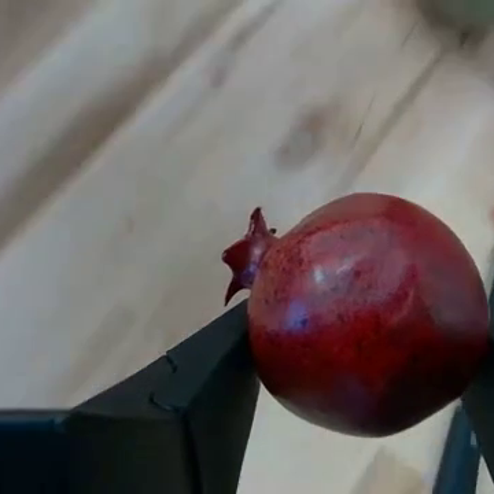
- d(the knife at 459,461, the dark red pomegranate at 368,306): 0.178 m
- the dark red pomegranate at 368,306 breadth: 0.043 m
- the dark red pomegranate at 368,306 compared to the knife at 459,461, nearer: the dark red pomegranate
